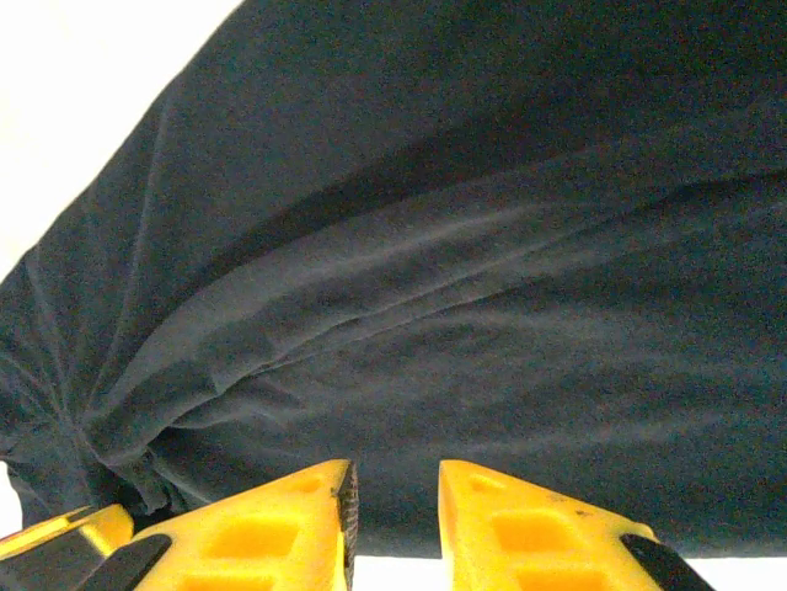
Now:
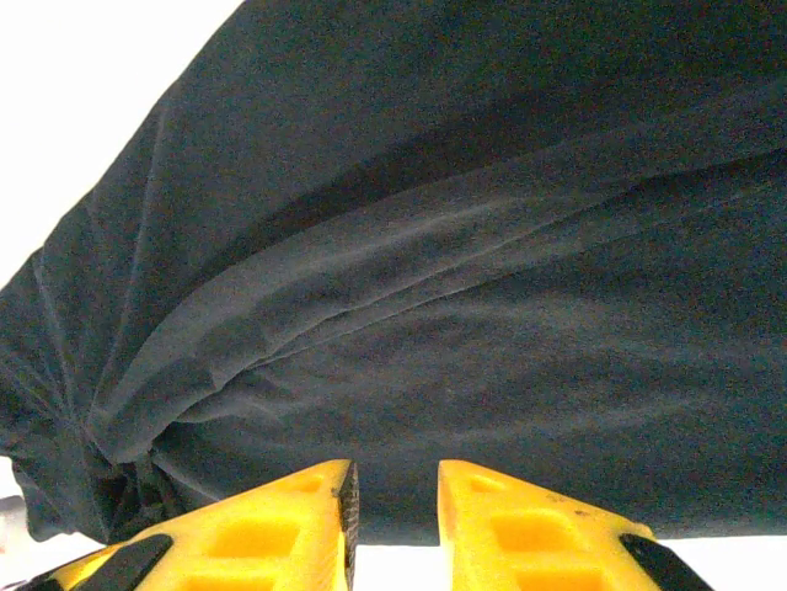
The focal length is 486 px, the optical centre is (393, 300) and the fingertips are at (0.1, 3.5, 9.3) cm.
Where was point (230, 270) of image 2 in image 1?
[235, 271]
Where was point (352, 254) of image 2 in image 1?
[365, 258]
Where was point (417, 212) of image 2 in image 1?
[435, 216]
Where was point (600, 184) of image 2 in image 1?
[628, 192]
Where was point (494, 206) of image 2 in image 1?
[515, 213]
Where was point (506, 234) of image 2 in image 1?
[528, 242]
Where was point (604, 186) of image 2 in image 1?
[632, 195]
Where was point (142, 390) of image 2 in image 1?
[139, 393]
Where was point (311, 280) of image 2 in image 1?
[321, 284]
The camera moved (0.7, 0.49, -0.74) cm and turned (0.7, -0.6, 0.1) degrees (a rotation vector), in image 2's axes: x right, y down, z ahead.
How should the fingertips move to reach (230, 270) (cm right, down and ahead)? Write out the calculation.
Match in image 1: (235, 271)
Lens distortion: small
Corrected for the turn = (235, 271) rotated by (-0.7, 0.6, -0.1) degrees = (241, 277)
Disparity in x = 241 - 230 = 11 px
Pixels from centre = 241 - 393 = -152 px
Depth = (focal length · move right - pixels from centre · move ahead) / disparity = (486 · 0.7 - (-152) · (-0.74)) / 11 = (340.2 - 112.48) / 11 = 227.72 / 11 = 20.7 cm
Right of the camera = (x - centre x) · depth / focal length = (230 - 393) · 20.7 / 486 = -6.9 cm
Down from the camera = (y - centre y) · depth / focal length = (270 - 300) · 20.7 / 486 = -1.3 cm
From the fingertips = (right, down, depth) - fingertips = (-6.9, -1.3, 20.7) - (0.1, 3.5, 9.3) = (-7.0, -4.8, 11.4) cm
Between the fingers? no
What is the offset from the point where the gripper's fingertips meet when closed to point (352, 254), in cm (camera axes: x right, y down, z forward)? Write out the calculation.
Match in image 1: (365, 258)
Lens distortion: small
Corrected for the turn = (365, 258) rotated by (-0.7, 0.6, -0.1) degrees = (370, 264)
Disparity in x = 370 - 352 = 18 px
Pixels from centre = 370 - 393 = -23 px
Depth = (focal length · move right - pixels from centre · move ahead) / disparity = (486 · 0.7 - (-23) · (-0.74)) / 18 = (340.2 - 17.02) / 18 = 323.18 / 18 = 18.0 cm
Right of the camera = (x - centre x) · depth / focal length = (352 - 393) · 18.0 / 486 = -1.5 cm
Down from the camera = (y - centre y) · depth / focal length = (254 - 300) · 18.0 / 486 = -1.7 cm
From the fingertips = (right, down, depth) - fingertips = (-1.5, -1.7, 18.0) - (0.1, 3.5, 9.3) = (-1.6, -5.2, 8.7) cm
Between the fingers? no
